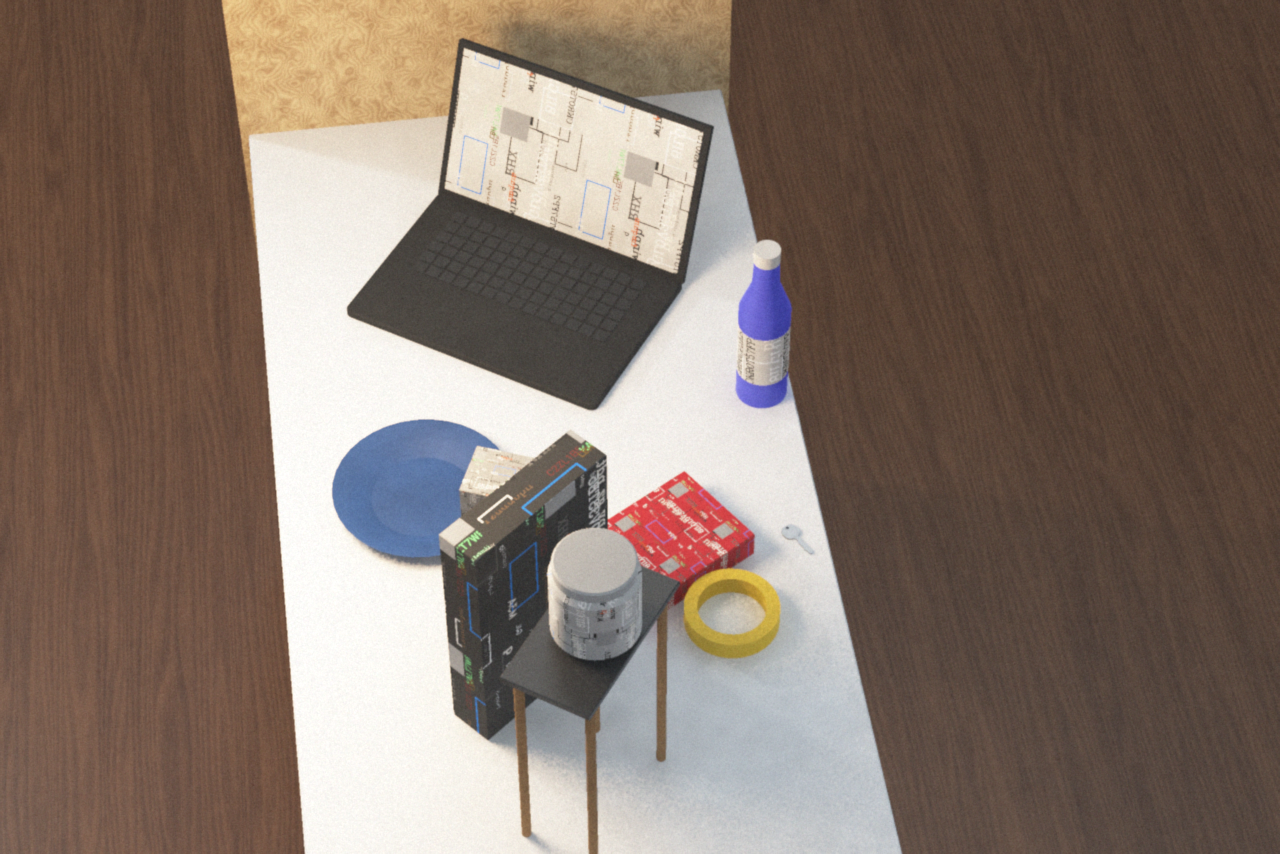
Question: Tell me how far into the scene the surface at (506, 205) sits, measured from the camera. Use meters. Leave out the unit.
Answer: 3.61

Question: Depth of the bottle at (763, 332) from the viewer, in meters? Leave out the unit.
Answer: 3.33

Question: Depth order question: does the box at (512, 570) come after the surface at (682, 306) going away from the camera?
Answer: no

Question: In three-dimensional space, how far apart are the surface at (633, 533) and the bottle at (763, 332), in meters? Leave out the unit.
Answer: 0.28

